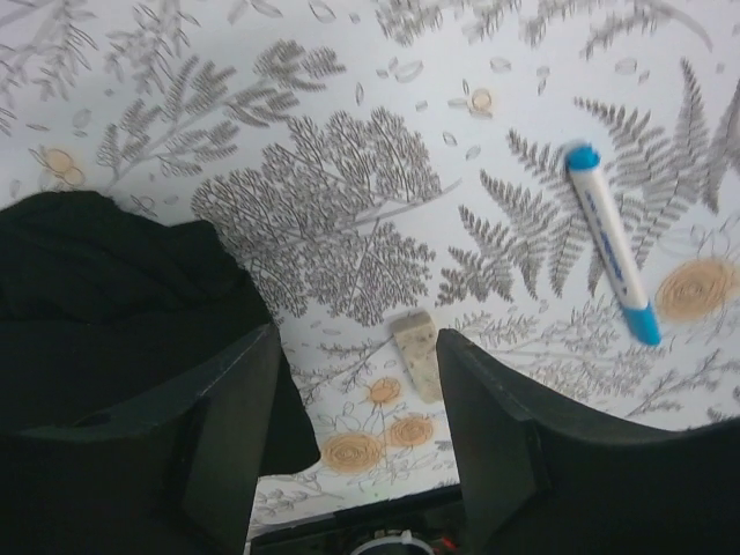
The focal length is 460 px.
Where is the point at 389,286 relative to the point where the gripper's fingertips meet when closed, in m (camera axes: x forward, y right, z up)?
(0.076, 0.015, 0.016)

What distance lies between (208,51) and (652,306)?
247 mm

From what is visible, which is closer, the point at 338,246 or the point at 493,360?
the point at 493,360

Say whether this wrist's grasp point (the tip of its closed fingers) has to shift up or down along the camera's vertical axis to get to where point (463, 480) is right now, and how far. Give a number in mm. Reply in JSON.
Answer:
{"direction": "down", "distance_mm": 33}

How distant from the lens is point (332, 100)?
0.180 meters

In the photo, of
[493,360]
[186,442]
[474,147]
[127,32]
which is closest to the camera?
[186,442]

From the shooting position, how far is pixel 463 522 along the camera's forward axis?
33.3cm

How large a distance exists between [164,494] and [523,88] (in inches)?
7.27

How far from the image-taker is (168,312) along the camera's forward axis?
0.188m

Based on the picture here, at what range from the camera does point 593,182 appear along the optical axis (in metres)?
0.192

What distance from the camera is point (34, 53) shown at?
0.165 meters

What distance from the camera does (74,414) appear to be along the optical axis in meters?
0.227

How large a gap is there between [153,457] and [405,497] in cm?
29.6

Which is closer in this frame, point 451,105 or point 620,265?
point 451,105

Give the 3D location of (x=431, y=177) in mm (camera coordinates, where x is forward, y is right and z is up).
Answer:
(198, 31, 45)

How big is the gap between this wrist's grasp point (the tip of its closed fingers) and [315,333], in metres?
0.091

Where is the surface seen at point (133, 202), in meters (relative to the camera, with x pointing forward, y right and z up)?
(0.196, -0.099, 0.034)

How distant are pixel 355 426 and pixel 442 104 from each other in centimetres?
18.7

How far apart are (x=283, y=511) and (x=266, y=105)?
0.267 metres

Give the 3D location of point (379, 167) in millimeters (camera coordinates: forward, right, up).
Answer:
(194, 8, 49)

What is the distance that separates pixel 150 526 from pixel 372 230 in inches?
6.31

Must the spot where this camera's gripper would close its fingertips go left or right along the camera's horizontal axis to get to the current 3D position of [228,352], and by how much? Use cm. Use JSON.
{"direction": "left", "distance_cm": 3.3}

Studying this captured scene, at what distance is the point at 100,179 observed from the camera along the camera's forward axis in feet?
0.622

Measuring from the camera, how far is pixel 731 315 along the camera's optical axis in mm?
248

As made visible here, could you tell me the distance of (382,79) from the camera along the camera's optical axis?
177 millimetres

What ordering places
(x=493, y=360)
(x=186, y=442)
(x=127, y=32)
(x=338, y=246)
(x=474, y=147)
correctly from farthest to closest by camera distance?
(x=338, y=246) → (x=474, y=147) → (x=127, y=32) → (x=493, y=360) → (x=186, y=442)

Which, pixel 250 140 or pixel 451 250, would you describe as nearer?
pixel 250 140
